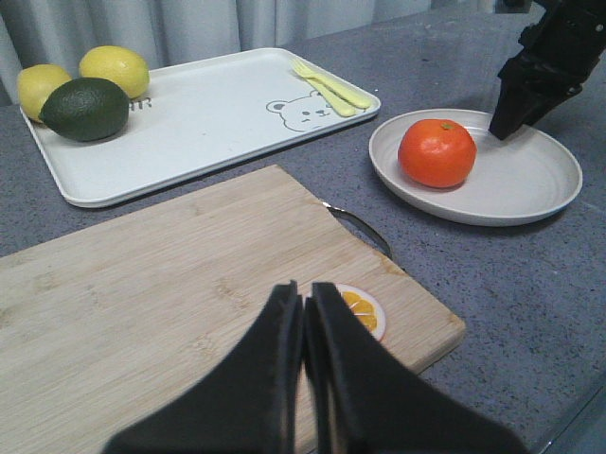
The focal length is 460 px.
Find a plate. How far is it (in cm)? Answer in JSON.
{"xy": [525, 177], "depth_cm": 47.6}
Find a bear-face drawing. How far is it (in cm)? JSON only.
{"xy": [304, 113], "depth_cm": 57.9}
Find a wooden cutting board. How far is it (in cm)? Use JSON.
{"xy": [120, 309], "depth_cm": 31.4}
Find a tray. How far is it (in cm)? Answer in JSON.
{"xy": [211, 113], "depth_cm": 57.5}
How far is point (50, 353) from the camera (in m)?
0.286
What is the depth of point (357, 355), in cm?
8.4
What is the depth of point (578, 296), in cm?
35.1
